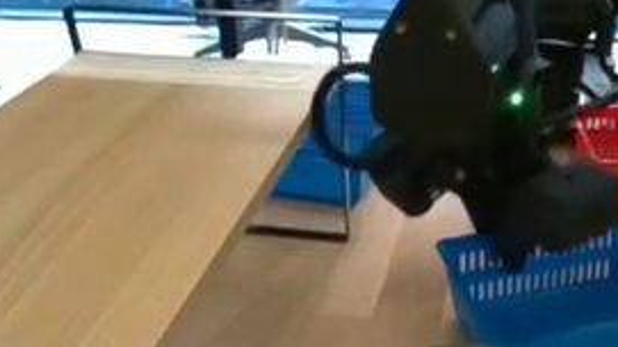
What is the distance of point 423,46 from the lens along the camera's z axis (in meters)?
0.34

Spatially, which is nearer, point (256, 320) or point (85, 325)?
point (85, 325)

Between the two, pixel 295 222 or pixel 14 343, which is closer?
pixel 14 343

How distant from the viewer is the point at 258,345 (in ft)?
1.63

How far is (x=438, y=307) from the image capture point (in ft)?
1.71

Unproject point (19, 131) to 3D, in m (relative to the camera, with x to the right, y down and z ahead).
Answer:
(-0.172, -0.024, 0.470)

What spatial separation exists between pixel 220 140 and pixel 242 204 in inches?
3.06

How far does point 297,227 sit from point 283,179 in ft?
0.18

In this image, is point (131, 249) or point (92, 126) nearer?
point (131, 249)

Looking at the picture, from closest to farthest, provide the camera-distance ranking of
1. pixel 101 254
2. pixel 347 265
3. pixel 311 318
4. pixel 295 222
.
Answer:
pixel 101 254, pixel 311 318, pixel 347 265, pixel 295 222

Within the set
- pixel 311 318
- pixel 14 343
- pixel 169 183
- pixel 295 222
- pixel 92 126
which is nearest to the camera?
pixel 14 343

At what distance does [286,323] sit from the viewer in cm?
51.8

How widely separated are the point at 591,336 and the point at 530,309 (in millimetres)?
85

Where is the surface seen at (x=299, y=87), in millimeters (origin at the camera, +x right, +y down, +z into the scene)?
(-5, -57, 513)

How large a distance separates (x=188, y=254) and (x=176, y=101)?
180mm

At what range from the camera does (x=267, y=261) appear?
587 mm

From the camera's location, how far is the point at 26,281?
0.33 meters

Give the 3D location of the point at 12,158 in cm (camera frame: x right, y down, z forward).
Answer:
(-16.5, -0.7, 43.9)

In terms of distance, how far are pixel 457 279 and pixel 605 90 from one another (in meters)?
0.41

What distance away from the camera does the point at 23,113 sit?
1.624 ft

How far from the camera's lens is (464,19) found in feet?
1.06

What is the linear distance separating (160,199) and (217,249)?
6.0 cm

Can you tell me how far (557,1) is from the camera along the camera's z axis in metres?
0.67
